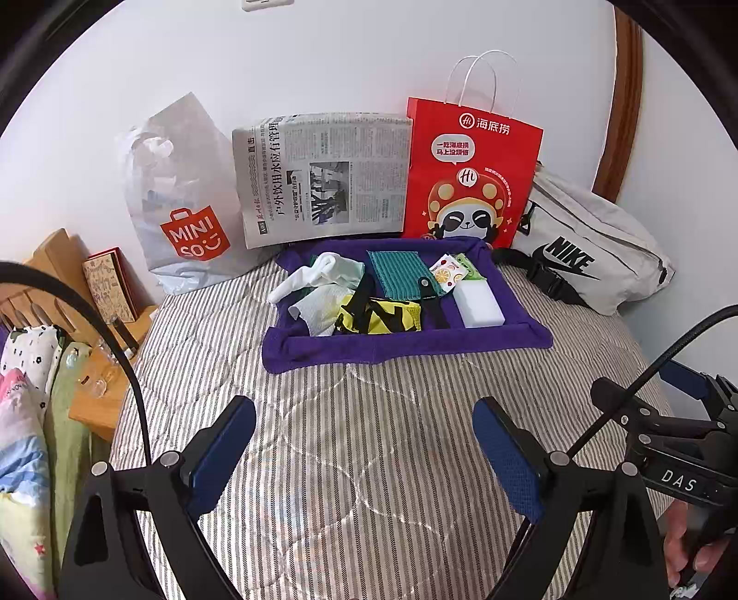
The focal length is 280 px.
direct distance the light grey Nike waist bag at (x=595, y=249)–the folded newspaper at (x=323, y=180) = 48.5 centimetres
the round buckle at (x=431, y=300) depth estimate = 39.5 centimetres
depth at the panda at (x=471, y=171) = 39.3 centimetres
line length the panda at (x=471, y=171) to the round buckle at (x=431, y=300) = 22.9 centimetres
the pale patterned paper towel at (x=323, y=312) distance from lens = 35.7 centimetres
